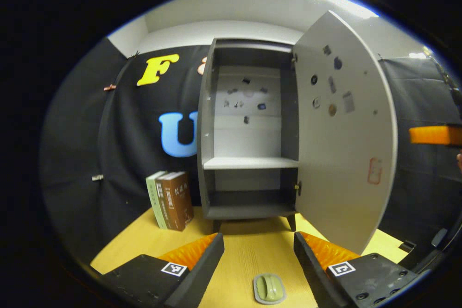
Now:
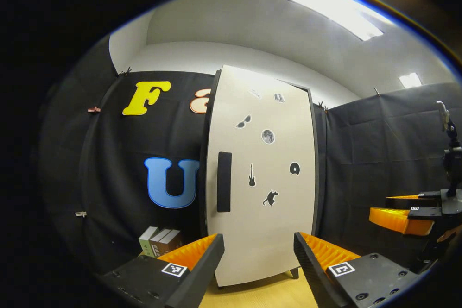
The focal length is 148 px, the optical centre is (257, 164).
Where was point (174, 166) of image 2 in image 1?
[185, 119]
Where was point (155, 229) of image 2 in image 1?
[163, 172]
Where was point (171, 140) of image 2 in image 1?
[182, 98]
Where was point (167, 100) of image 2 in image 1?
[177, 68]
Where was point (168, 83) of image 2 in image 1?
[176, 55]
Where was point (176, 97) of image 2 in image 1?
[185, 65]
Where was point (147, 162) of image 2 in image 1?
[161, 118]
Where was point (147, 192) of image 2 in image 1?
[161, 145]
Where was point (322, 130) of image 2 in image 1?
hidden
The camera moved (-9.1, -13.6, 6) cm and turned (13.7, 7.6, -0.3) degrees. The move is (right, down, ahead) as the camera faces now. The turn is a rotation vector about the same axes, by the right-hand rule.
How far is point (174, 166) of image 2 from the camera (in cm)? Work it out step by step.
Match in image 1: (185, 119)
Lens distortion: too large to triangulate
Depth: about 74.4 cm
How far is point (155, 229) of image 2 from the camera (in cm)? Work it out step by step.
Match in image 1: (163, 172)
Lens distortion: too large to triangulate
Depth: about 46.9 cm
